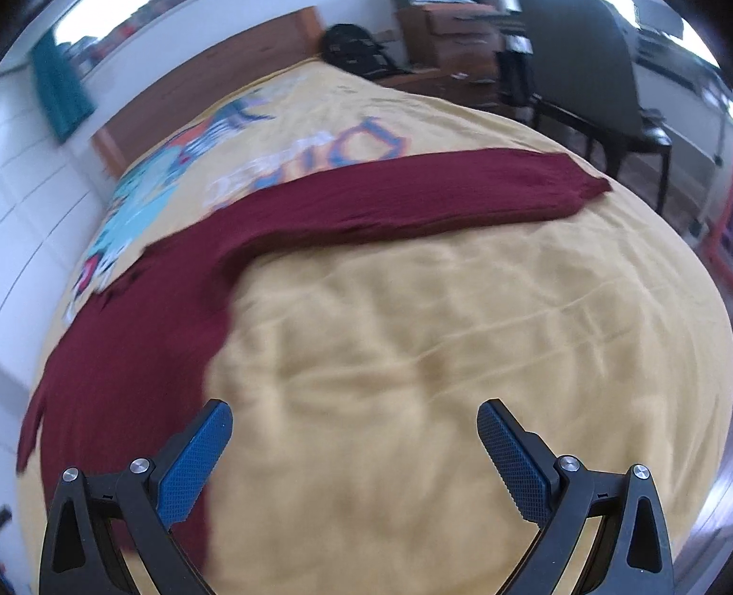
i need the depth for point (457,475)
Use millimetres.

Close to 133 mm.

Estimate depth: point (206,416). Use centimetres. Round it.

9 cm.

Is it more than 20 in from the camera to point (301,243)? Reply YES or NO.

NO

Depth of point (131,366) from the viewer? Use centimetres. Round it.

It's about 24 cm away.

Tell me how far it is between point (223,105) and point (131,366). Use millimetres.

Estimated: 1451 mm.

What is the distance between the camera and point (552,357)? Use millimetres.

155 mm, roughly.

